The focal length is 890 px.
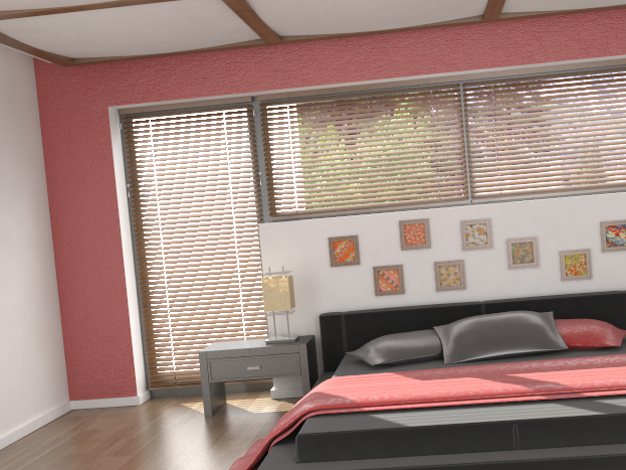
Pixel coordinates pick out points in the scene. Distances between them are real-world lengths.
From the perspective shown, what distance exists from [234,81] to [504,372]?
2.86 metres

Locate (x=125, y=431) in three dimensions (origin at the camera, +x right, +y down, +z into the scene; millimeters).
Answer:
(-1161, 1214, 5540)

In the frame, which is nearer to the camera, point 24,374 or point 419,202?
point 24,374

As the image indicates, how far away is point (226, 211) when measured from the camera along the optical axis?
6.41 metres

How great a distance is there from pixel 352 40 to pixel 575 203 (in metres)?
1.85

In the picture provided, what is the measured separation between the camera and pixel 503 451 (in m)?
3.63

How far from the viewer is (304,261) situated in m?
6.05

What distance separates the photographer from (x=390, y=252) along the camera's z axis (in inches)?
235

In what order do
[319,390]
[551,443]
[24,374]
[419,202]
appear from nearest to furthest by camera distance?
[551,443] < [319,390] < [24,374] < [419,202]

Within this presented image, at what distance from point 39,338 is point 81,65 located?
1899 millimetres

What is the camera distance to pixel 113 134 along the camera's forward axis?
635cm

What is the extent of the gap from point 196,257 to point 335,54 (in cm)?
175

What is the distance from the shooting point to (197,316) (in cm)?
647

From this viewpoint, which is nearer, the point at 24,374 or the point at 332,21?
the point at 332,21

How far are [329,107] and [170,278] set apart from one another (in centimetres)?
167

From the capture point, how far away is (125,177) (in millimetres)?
6517

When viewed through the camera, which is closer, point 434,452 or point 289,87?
point 434,452

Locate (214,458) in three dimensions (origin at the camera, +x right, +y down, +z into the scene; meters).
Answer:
(-0.52, 1.18, 4.69)

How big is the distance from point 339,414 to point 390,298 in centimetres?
200

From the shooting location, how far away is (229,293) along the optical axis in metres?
6.40

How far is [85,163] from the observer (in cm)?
634

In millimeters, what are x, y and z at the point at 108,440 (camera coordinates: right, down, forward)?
(-1220, 1223, 5340)

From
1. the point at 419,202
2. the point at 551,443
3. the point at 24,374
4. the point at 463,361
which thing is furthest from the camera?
the point at 419,202
